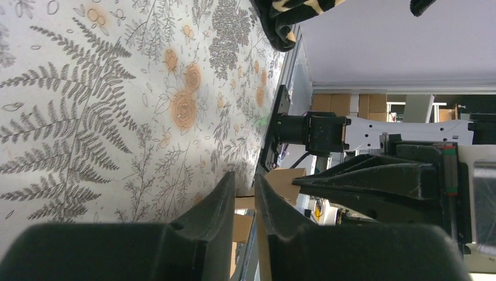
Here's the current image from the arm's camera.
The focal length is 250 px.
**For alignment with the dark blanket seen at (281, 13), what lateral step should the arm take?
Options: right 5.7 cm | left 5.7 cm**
right 5.7 cm

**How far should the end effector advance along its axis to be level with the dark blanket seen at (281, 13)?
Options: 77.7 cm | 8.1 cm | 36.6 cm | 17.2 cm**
36.6 cm

